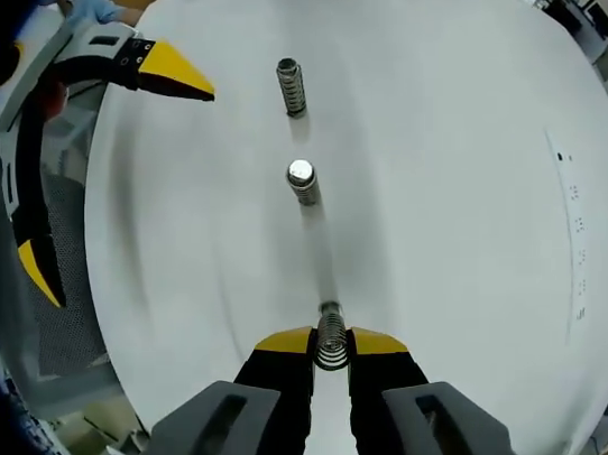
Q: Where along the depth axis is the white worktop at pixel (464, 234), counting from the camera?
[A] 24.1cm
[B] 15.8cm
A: [B] 15.8cm
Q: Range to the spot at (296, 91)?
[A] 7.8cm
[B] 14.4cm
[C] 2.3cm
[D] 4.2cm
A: [B] 14.4cm
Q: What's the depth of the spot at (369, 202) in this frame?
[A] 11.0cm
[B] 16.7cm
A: [B] 16.7cm
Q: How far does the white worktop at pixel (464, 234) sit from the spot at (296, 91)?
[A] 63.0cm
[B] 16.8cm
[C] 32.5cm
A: [B] 16.8cm
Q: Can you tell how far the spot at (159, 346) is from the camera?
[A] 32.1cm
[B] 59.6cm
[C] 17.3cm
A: [C] 17.3cm
